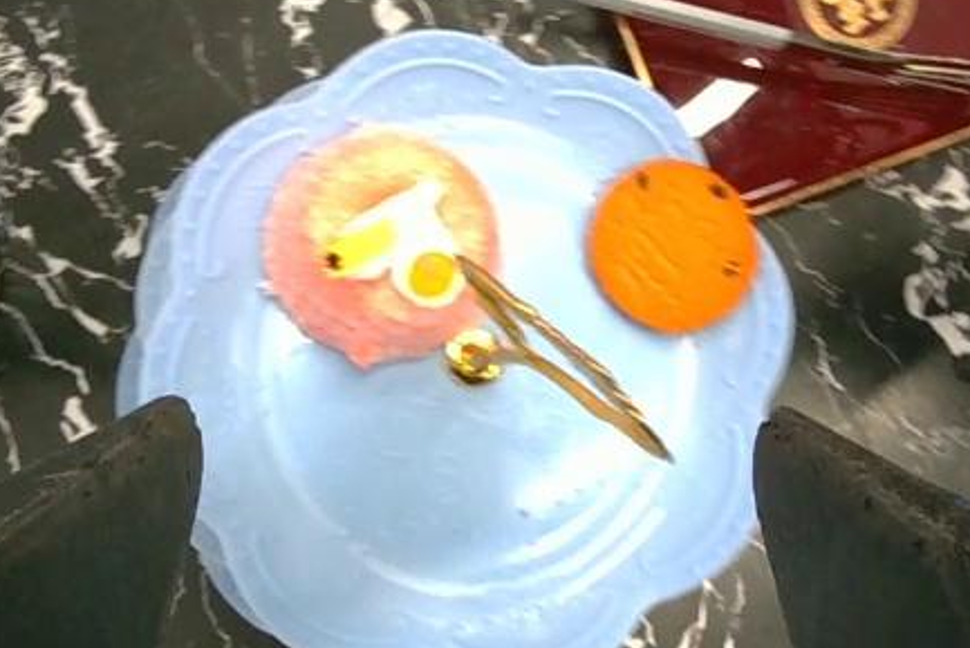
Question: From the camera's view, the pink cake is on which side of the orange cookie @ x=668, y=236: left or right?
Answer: left

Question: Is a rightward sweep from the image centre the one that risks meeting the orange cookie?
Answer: yes

